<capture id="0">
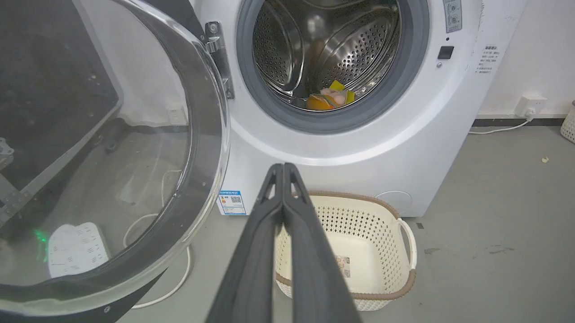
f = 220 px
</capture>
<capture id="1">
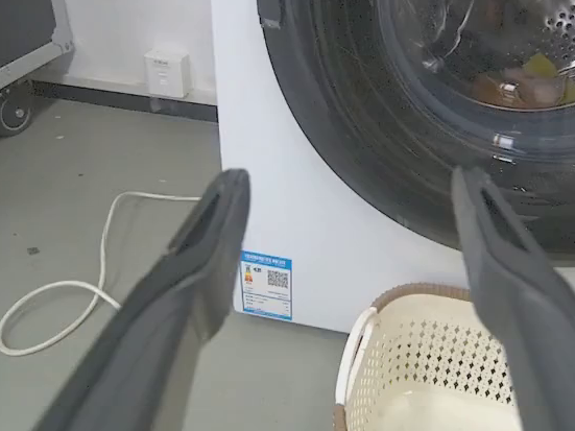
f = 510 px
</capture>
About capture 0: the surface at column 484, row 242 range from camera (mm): 605
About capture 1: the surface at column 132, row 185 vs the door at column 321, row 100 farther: surface at column 132, row 185
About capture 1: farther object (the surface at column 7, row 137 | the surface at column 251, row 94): surface at column 7, row 137
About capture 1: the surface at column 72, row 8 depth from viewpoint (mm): 1198
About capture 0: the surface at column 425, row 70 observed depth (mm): 409
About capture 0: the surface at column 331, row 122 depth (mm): 497
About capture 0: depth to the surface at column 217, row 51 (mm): 401
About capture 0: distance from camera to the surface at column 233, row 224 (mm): 702
